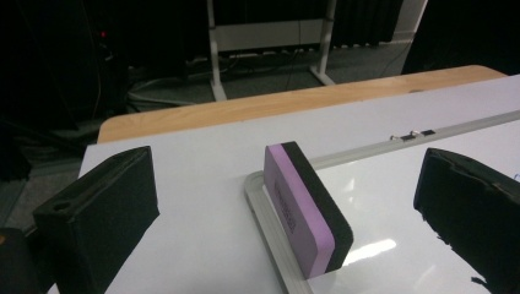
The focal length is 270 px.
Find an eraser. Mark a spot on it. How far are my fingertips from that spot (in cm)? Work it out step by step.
Where the fingertips would meet: at (282, 164), depth ~ 11.4 cm
Eraser: at (318, 230), depth ~ 17.4 cm
Forward = object depth - fingertip depth = 17.4 - 11.4 = 6.0 cm
Right of the fingertips ~ 2.8 cm
Down from the fingertips ~ 4.7 cm
Distance = sqrt(forward**2 + right**2 + down**2) = sqrt(6.0**2 + 2.8**2 + 4.7**2) = 8.1 cm
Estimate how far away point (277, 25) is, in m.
1.70
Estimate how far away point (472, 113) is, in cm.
40.1
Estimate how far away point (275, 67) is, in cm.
211.8
